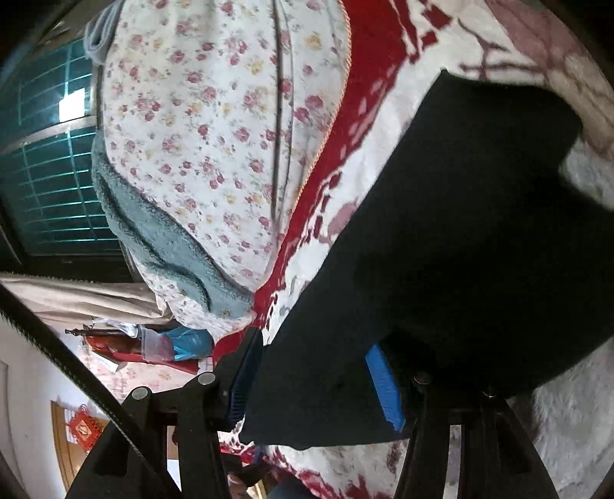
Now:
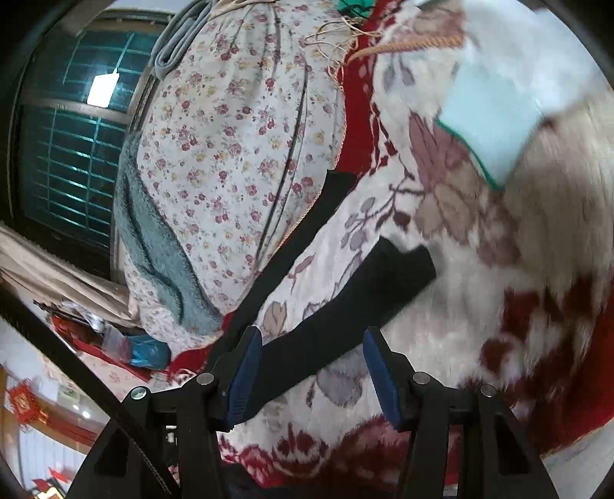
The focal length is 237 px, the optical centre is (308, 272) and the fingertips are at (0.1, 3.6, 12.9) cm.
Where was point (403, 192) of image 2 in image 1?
[503, 67]
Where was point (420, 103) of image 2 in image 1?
out of view
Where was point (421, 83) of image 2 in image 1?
out of view
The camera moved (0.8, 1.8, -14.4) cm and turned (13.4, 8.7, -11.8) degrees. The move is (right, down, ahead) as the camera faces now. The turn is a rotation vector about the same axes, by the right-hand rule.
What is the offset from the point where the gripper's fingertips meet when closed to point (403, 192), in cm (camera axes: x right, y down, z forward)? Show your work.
Same point in image 1: (503, 67)
Lens distortion: too large to triangulate
Depth ≈ 24.0 cm
Right of the camera ≈ 10.7 cm
Down from the camera ≈ -9.0 cm
From the fingertips = (right, down, depth) - fingertips = (10.7, -9.0, 24.0) - (0.1, 3.6, 12.9) = (10.6, -12.6, 11.1) cm
Would the fingertips close on that exact spot? no
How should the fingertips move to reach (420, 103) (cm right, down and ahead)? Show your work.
Same point in image 1: out of view, so can't triangulate
Depth ≈ 15.3 cm
Right of the camera ≈ 10.0 cm
Down from the camera ≈ -15.0 cm
From the fingertips = (right, down, depth) - fingertips = (10.0, -15.0, 15.3) - (0.1, 3.6, 12.9) = (9.9, -18.6, 2.4) cm
Would the fingertips close on that exact spot? no
